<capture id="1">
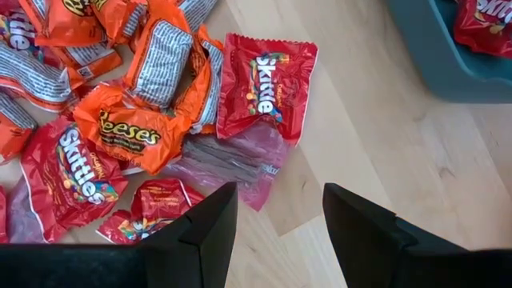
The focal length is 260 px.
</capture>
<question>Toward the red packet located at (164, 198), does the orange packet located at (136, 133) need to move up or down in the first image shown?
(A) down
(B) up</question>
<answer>(A)</answer>
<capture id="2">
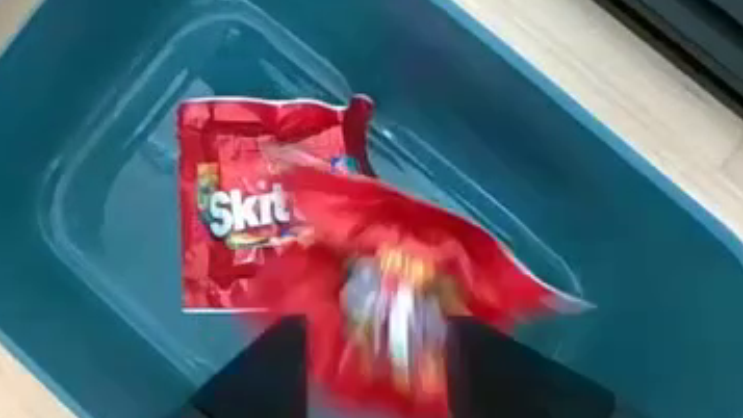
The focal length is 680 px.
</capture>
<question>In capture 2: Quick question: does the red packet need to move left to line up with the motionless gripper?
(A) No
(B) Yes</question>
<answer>(A)</answer>
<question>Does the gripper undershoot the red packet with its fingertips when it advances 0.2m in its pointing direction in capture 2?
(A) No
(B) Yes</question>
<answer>(A)</answer>
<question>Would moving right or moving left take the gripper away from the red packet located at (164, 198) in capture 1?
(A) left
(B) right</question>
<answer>(B)</answer>
